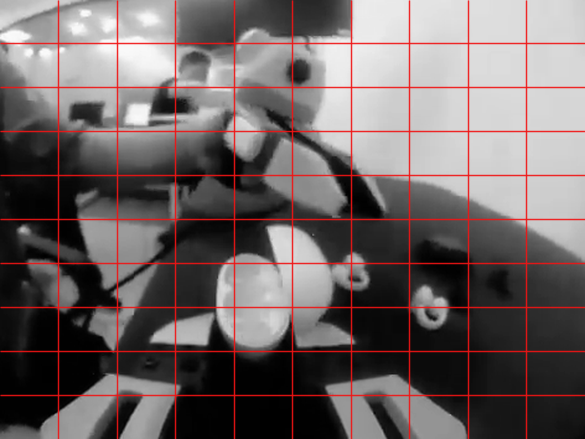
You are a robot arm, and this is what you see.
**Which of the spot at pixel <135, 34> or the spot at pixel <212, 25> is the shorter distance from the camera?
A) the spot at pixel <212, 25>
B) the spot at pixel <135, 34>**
A)

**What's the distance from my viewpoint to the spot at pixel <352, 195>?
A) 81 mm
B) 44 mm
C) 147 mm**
C)

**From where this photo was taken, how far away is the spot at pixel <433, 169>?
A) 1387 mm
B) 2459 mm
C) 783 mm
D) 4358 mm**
C)

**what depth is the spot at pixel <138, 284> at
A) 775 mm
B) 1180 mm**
B)

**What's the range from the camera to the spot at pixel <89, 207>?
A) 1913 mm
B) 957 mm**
A)

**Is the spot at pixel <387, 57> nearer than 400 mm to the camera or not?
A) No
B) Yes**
A)

